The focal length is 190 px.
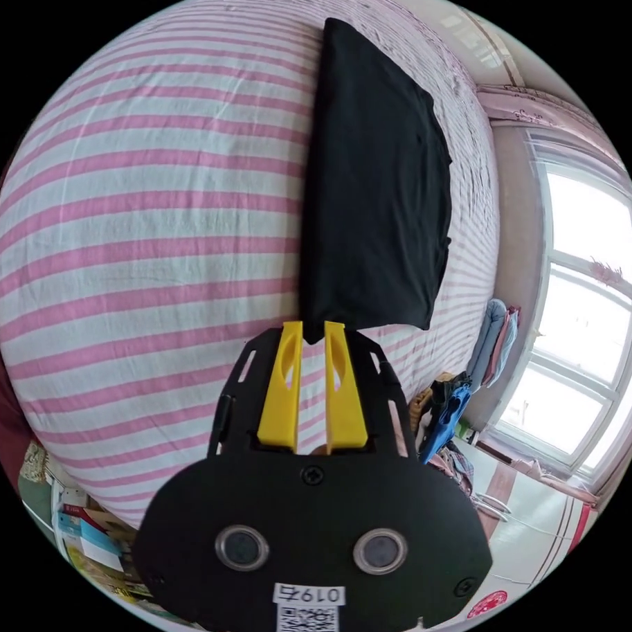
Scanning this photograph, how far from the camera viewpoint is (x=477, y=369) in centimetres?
101.7

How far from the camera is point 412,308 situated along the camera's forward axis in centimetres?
31.9

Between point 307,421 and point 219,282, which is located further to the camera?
point 307,421

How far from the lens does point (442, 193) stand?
12.14 inches

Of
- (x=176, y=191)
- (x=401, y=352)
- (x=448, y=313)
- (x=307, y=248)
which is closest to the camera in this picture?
(x=176, y=191)

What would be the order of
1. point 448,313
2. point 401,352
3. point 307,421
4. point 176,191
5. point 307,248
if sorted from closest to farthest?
1. point 176,191
2. point 307,248
3. point 307,421
4. point 401,352
5. point 448,313

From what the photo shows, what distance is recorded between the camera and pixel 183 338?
14.5cm

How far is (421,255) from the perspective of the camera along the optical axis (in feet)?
1.007

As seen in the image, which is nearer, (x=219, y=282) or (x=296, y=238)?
(x=219, y=282)

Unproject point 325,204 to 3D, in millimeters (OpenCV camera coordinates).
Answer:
(9, -107, 169)

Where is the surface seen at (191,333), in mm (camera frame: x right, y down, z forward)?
(-109, 15, 148)

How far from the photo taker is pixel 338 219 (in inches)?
7.24

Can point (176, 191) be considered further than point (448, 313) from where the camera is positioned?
No

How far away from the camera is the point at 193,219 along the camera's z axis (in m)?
0.127

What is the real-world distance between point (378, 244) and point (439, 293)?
300 mm

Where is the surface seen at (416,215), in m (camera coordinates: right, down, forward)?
(0.168, -0.169, 0.277)

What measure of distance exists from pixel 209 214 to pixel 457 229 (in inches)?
22.97

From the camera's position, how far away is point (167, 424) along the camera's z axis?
141mm

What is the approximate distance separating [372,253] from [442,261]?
0.809 ft

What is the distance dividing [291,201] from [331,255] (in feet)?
0.220

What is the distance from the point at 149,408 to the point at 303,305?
18.7 cm

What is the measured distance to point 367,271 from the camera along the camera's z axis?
229 mm

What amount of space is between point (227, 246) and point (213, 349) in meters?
0.093
